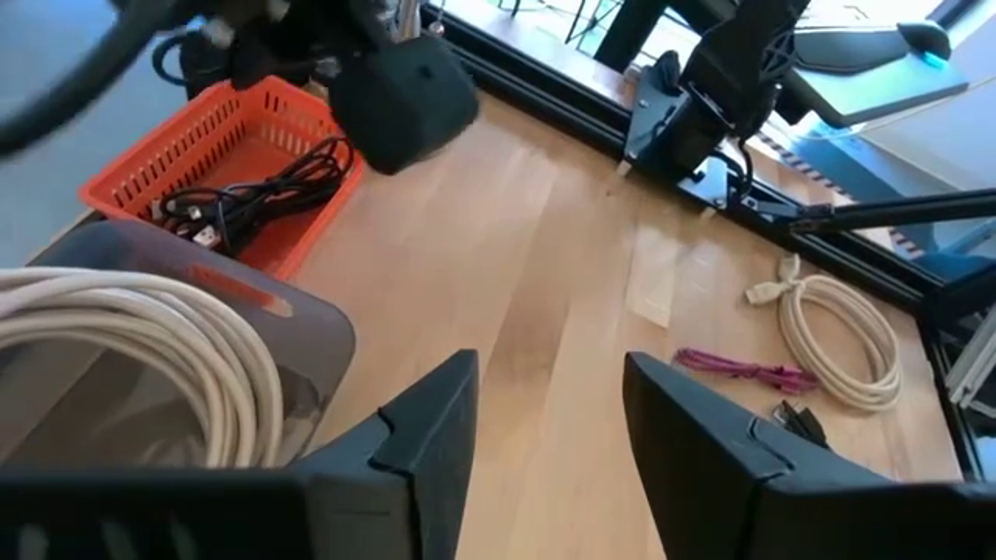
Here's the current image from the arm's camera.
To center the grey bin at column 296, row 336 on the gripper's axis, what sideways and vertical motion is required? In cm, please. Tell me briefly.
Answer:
Go 11.0 cm left and 5.1 cm down.
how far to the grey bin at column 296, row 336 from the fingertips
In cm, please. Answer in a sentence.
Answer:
Distance from the claw tips to the grey bin at column 296, row 336 is estimated at 17.3 cm.
